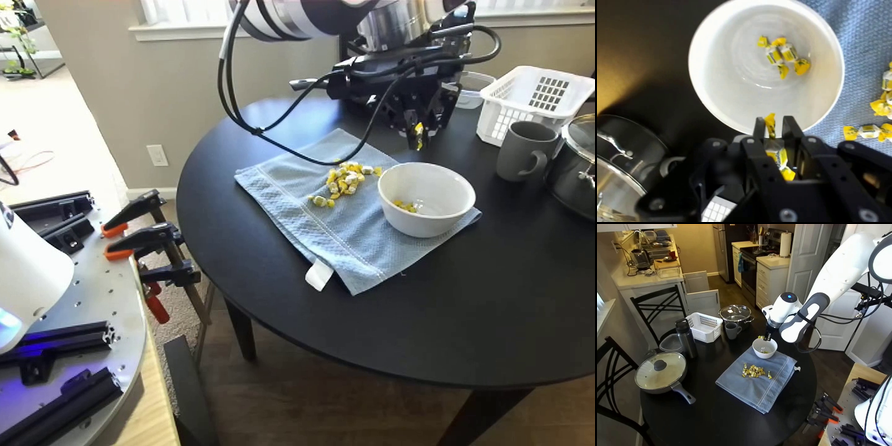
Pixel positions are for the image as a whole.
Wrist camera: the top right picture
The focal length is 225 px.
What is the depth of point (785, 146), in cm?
15.9
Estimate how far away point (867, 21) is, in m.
0.24
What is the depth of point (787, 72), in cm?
29.1
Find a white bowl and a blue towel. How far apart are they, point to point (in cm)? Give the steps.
White bowl: at (732, 101), depth ≈ 29.6 cm
Blue towel: at (861, 40), depth ≈ 25.5 cm
Difference across the image ≈ 16.1 cm
Depth difference = 29.6 - 25.5 = 4.1 cm
Straight-line distance = √(difference across the image² + depth difference²) = √(16.1² + 4.1²) = 16.6 cm
